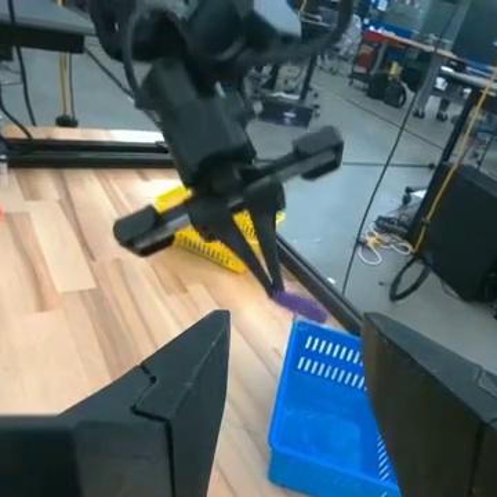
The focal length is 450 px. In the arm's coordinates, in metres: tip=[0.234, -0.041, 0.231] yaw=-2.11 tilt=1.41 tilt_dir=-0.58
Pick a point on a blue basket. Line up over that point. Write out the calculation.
Blue basket: pixel (312, 441)
Where the gripper would land: below the picture
Error right in the picture ≈ 0.095 m
Error up in the picture ≈ 0.167 m
Picture right, in the arm's axes = (cos(yaw), sin(yaw)) = (cos(-2.11), sin(-2.11)) = (-0.513, -0.858)
Picture up, in the arm's axes = (-sin(yaw), cos(yaw)) = (0.858, -0.513)
Move = error right × picture right + error up × picture up = 0.095 × (-0.513, -0.858) + 0.167 × (0.858, -0.513) = (0.095, -0.167) m
Goal = tip + move = (0.234, -0.041) + (0.095, -0.167) = (0.329, -0.208) m
Length of the move = √(0.095² + (-0.167)²) = 0.192 m
Lined up already (within 0.02 m)? 0.192 ≥ 0.02, so no
